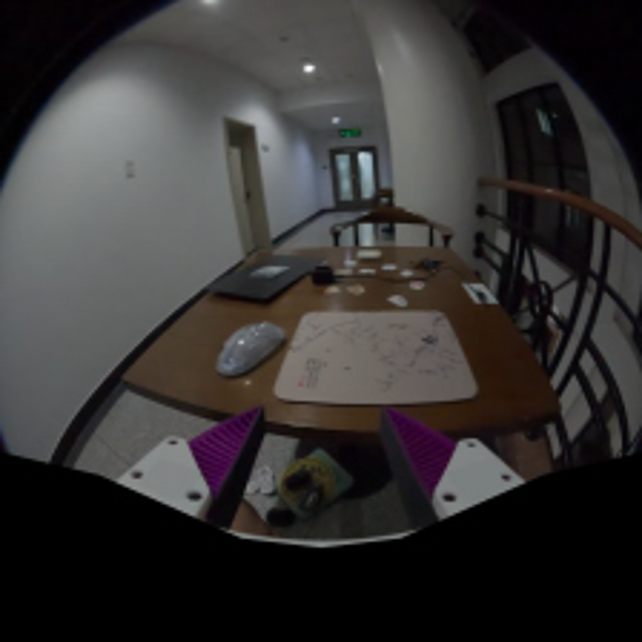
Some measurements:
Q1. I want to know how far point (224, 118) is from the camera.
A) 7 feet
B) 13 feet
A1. A) 7 feet

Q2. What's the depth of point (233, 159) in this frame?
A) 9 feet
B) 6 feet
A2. A) 9 feet

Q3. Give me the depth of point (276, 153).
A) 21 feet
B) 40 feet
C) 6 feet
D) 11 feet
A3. D) 11 feet

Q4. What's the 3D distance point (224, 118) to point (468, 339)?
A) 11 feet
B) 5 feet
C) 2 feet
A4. A) 11 feet

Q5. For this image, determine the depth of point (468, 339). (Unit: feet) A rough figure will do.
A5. 1 foot.

